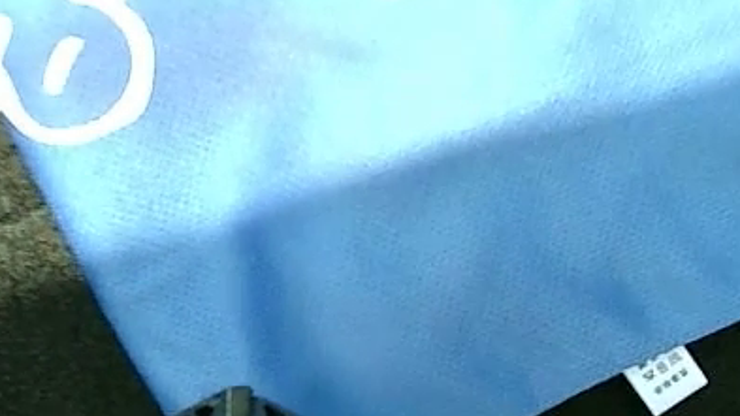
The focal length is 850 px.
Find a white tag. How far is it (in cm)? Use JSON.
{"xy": [661, 381], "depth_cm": 20.1}
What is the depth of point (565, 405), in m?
0.202
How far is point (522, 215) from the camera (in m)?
0.177
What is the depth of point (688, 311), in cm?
18.8
